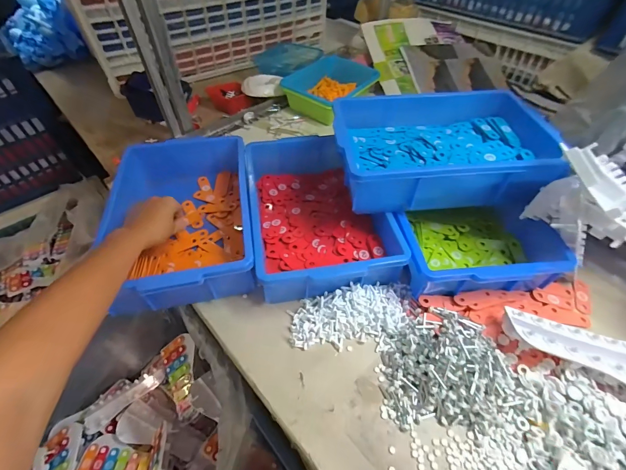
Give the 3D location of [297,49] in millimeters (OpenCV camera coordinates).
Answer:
(-62, -739, 1238)

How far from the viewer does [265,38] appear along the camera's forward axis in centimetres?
115.8

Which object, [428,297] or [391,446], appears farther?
[428,297]

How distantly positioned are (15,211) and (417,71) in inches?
60.22

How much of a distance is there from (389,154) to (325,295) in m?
0.301

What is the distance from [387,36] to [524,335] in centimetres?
102.3

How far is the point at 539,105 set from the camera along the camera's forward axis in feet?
3.285

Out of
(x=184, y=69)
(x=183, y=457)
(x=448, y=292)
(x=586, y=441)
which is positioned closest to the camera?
(x=586, y=441)

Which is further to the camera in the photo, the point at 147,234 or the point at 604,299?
the point at 604,299

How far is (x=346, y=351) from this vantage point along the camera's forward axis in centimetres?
48.1

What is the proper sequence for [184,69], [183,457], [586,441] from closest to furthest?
1. [586,441]
2. [183,457]
3. [184,69]

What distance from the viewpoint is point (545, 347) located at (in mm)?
424

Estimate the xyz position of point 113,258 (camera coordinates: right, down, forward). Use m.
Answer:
(-0.263, 0.031, 0.410)

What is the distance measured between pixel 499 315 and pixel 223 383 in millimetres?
586

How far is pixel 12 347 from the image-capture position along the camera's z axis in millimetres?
274

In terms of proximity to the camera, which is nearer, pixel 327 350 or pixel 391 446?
pixel 391 446

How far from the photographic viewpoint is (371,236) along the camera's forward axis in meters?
0.572

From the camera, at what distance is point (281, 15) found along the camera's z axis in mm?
1136

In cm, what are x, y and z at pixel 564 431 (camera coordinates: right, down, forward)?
(32.1, 25.1, 39.5)

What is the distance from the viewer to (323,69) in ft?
3.309

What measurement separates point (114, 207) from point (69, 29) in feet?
3.702

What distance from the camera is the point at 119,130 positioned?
0.900 m

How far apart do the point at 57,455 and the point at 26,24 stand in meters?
1.555
